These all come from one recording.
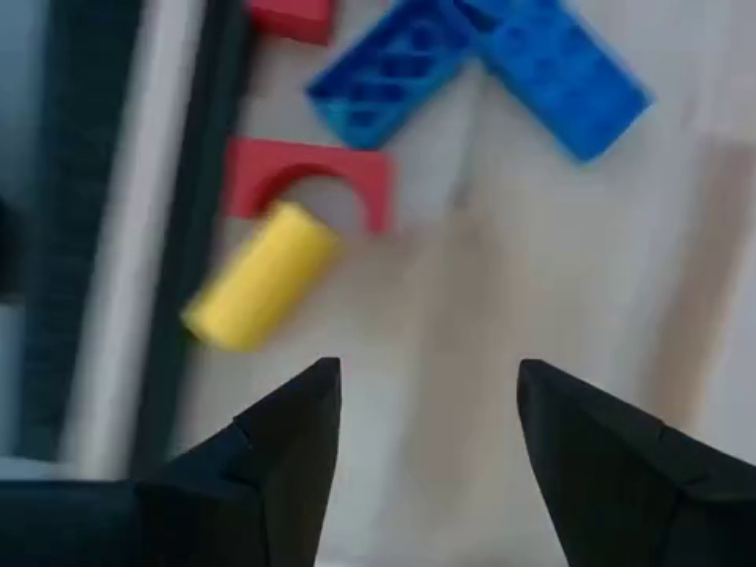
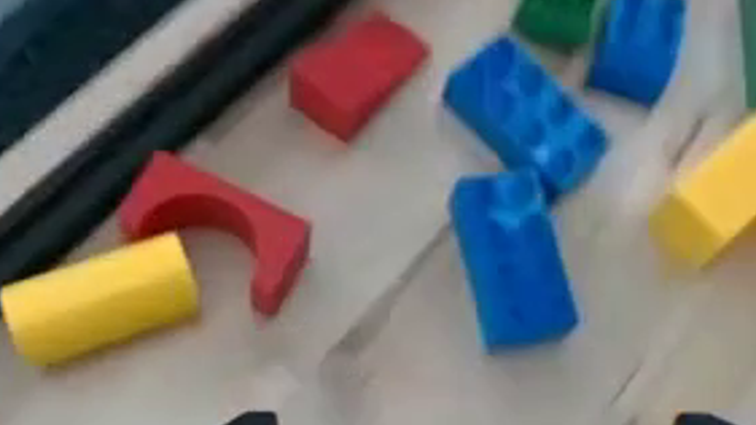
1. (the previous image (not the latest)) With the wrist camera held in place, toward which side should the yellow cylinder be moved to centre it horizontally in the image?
right
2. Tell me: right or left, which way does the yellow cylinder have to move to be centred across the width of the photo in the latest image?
right
